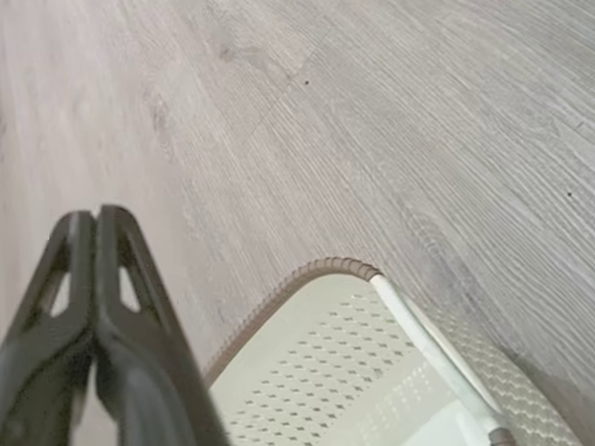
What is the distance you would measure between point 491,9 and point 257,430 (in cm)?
42.2

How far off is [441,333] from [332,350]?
0.505 feet

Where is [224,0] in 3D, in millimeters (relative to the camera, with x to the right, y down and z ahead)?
(-102, -336, 999)

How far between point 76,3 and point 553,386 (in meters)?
1.37

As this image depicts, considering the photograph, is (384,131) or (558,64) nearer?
(558,64)

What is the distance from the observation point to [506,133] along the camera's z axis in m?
0.61

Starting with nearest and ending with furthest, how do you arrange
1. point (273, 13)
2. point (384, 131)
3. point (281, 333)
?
1. point (281, 333)
2. point (384, 131)
3. point (273, 13)

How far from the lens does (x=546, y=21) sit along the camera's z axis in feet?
2.00

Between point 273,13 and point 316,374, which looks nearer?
point 316,374

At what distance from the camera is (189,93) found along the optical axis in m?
1.01

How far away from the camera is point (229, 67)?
3.097 ft

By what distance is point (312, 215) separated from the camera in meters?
0.76

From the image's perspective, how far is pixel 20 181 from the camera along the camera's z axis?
1.51 m

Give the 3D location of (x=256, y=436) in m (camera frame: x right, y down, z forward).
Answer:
(-0.038, 0.177, 0.601)

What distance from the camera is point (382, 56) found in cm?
73.5

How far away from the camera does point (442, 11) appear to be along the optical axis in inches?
27.15

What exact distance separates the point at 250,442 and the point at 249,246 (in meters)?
0.27

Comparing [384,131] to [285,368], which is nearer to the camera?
[285,368]

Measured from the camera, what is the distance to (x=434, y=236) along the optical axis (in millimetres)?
643

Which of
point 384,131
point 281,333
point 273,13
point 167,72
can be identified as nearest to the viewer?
point 281,333

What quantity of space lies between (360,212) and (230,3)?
443mm

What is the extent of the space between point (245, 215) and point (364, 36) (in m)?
0.25

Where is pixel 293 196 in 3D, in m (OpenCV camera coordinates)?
(-0.005, -0.029, 0.791)
